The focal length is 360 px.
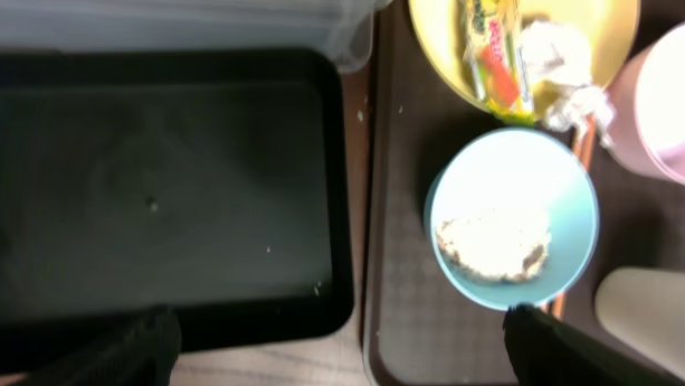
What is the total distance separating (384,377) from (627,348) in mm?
210

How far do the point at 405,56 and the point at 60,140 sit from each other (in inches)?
9.89

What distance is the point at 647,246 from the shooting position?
308mm

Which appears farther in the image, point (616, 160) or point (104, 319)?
point (616, 160)

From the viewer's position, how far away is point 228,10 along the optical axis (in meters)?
0.191

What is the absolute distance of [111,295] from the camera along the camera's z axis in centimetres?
25.0

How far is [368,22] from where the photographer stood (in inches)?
10.51

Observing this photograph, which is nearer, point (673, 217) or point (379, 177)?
point (379, 177)

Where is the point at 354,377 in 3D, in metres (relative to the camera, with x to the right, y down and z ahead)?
(0.009, 0.141, 0.276)

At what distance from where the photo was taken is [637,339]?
25.8 cm

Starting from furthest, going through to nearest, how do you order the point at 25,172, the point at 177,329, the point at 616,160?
the point at 616,160 → the point at 25,172 → the point at 177,329

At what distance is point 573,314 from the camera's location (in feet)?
0.983

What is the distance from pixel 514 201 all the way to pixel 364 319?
0.488 ft

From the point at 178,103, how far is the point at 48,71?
7.9 cm

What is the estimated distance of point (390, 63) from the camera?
0.900 feet

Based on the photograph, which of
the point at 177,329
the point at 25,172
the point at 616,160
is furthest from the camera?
the point at 616,160

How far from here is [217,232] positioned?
0.851 feet

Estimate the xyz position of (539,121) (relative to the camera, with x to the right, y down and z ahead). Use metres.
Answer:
(0.147, -0.053, 0.271)

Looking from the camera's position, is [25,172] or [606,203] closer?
[25,172]

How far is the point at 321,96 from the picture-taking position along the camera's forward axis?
0.268 metres

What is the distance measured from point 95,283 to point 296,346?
14.8cm

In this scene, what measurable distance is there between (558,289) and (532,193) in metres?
0.076

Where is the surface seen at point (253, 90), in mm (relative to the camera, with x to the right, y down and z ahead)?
(-64, -74, 261)
